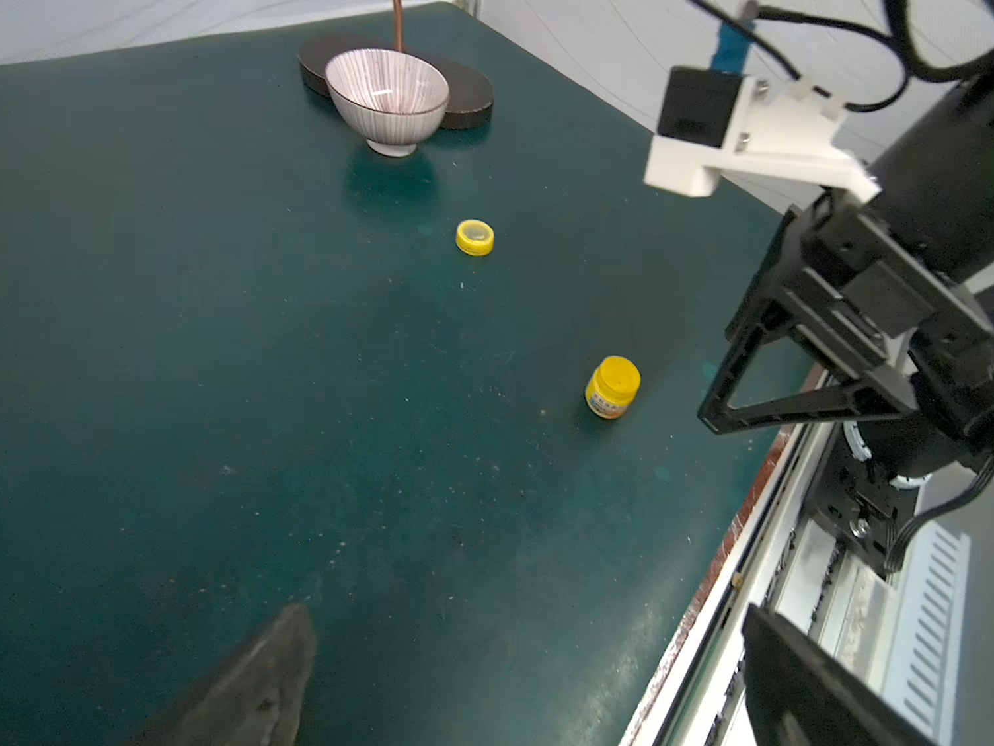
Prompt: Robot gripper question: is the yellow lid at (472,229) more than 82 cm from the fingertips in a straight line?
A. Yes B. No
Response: B

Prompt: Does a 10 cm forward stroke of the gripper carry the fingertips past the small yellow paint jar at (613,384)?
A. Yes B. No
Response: B

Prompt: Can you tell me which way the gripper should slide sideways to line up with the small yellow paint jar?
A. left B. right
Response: B

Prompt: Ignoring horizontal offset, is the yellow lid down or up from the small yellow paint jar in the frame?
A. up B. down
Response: A

